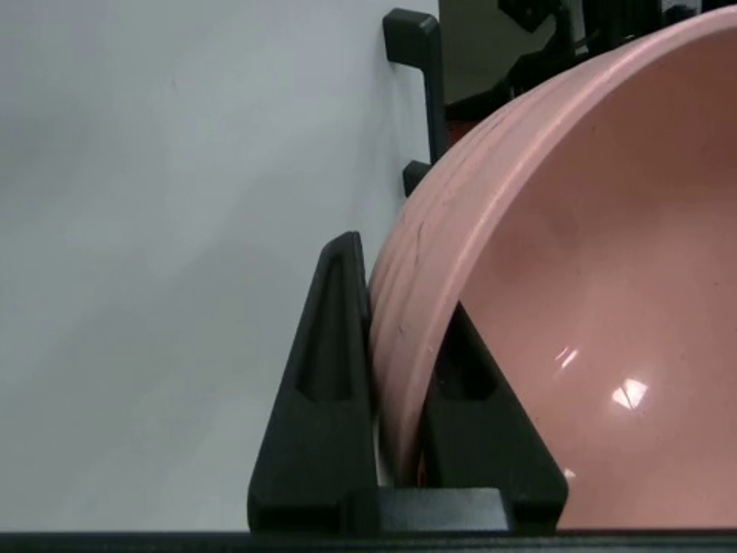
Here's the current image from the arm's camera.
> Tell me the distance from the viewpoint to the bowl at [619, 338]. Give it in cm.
Roughly 16.1 centimeters
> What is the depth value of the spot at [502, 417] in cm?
Roughly 7.4 centimeters
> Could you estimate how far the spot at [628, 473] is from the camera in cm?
Roughly 15.6 centimeters
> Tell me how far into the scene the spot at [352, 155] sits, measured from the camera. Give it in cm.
Roughly 23.4 centimeters
